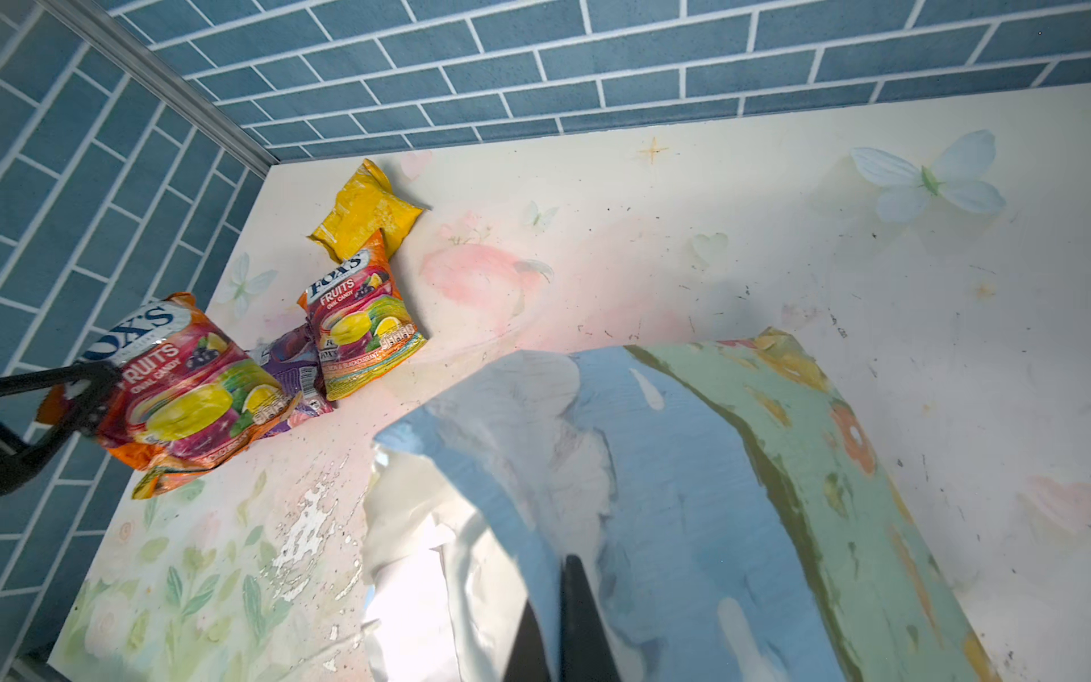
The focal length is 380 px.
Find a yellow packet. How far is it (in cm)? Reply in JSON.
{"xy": [369, 209], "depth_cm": 48.1}
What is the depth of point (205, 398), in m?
0.297
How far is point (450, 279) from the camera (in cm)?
46.6
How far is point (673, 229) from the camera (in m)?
0.403
